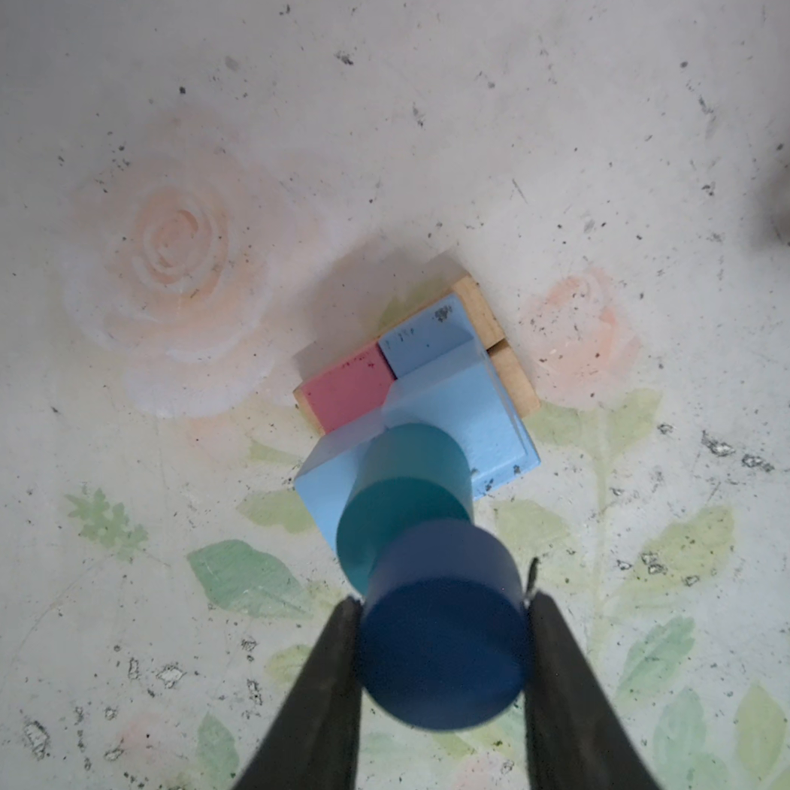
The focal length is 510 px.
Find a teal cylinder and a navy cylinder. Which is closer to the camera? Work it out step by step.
Teal cylinder: pixel (415, 482), depth ≈ 10.4 cm
Navy cylinder: pixel (445, 648), depth ≈ 8.3 cm
Compare the depths: 8.3 < 10.4
Answer: navy cylinder
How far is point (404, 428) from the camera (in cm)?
13.1
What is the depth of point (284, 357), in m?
0.193
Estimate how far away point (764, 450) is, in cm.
19.7
